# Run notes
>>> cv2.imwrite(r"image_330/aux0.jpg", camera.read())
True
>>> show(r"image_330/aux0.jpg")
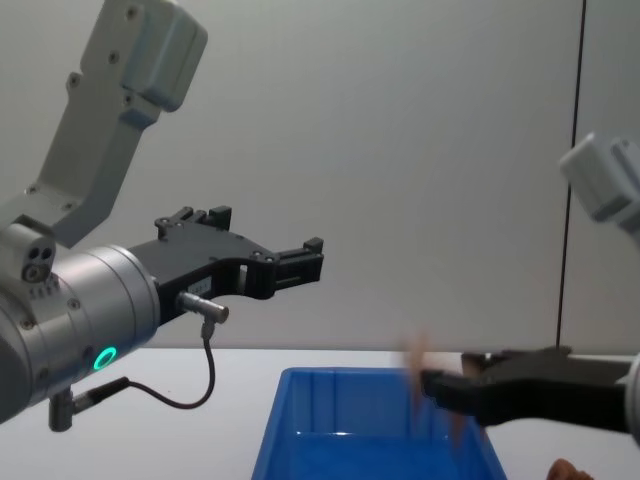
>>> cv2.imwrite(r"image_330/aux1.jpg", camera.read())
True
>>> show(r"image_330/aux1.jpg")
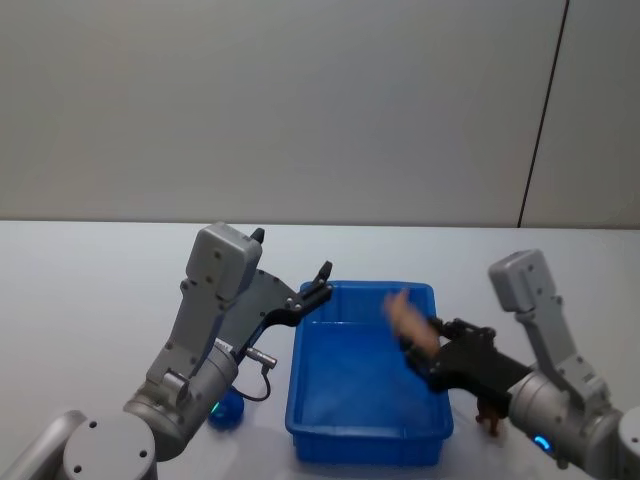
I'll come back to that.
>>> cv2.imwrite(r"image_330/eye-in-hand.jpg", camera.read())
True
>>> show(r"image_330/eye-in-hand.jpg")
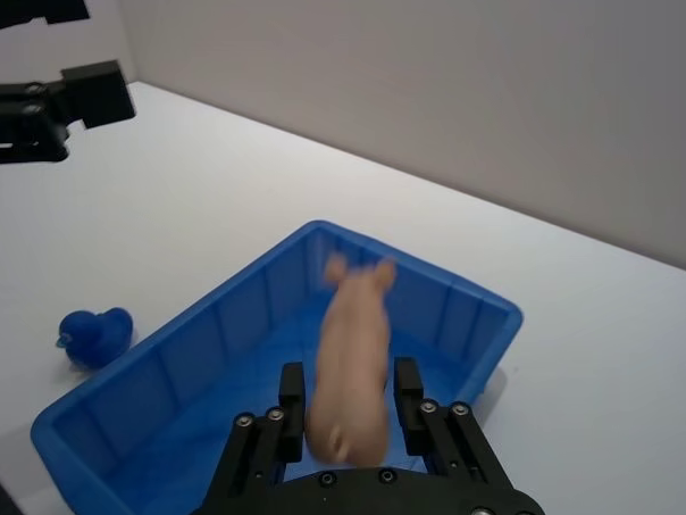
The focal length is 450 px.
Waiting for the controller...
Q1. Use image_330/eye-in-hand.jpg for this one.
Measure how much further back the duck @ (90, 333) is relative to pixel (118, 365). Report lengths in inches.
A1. 2.6 inches

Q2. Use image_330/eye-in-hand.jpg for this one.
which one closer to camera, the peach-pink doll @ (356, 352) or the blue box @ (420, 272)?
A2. the peach-pink doll

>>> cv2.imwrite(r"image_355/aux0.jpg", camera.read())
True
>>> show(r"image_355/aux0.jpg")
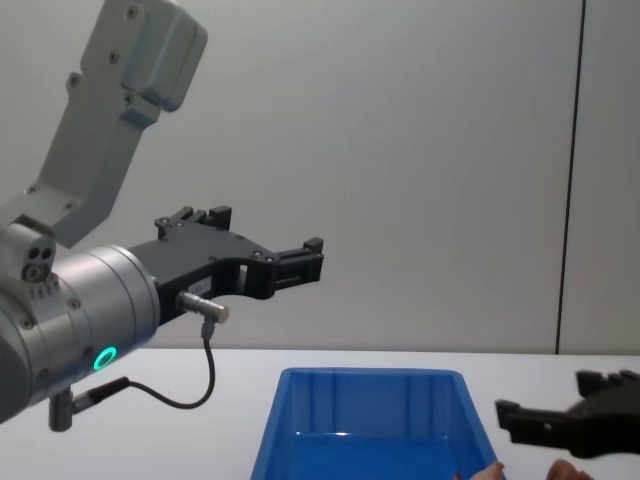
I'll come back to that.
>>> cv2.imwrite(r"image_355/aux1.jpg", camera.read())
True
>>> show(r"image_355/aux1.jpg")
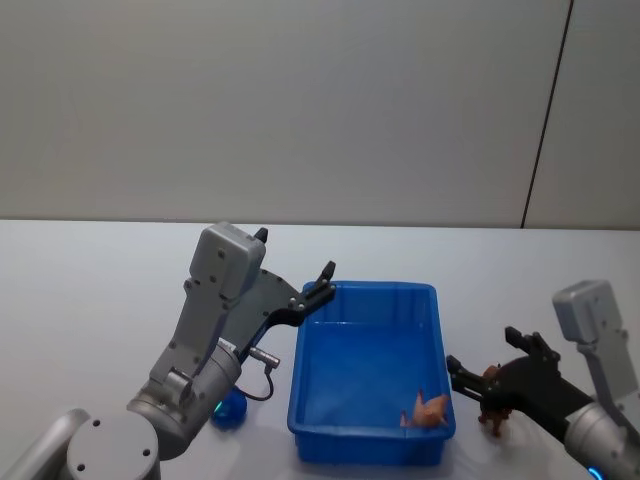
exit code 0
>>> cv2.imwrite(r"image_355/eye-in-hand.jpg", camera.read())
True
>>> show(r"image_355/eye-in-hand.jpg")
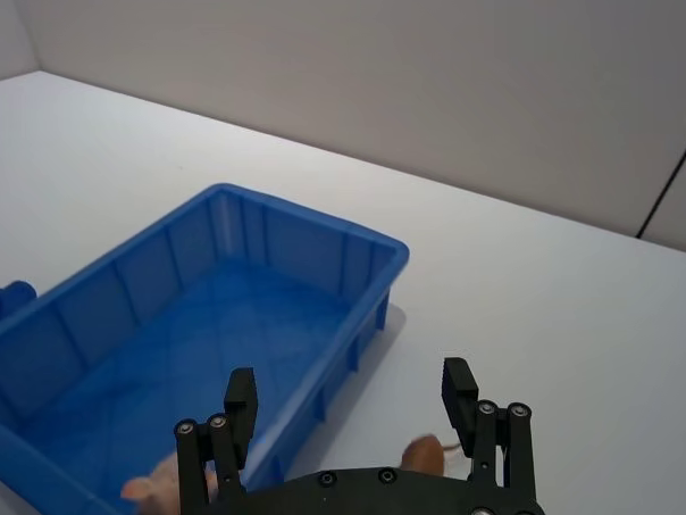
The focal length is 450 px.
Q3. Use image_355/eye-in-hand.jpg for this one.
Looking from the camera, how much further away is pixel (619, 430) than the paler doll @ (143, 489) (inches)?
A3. 5.1 inches

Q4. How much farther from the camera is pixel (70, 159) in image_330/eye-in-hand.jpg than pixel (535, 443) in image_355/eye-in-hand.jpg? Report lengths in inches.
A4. 11.8 inches

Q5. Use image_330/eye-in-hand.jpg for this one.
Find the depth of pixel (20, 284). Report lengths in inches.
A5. 15.8 inches

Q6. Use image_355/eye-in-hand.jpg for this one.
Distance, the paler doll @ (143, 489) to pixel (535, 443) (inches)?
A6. 9.2 inches

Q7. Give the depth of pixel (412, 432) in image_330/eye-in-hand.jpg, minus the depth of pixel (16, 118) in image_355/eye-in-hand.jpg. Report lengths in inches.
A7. -19.0 inches

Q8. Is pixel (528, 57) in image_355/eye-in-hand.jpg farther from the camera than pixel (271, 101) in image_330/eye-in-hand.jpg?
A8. no

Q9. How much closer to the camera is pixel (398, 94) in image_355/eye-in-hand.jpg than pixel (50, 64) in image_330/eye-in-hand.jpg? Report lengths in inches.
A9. 7.2 inches

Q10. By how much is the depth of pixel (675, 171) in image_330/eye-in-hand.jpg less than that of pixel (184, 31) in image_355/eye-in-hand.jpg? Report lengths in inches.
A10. 7.5 inches

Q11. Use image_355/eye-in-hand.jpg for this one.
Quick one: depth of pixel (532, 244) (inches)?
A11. 18.0 inches

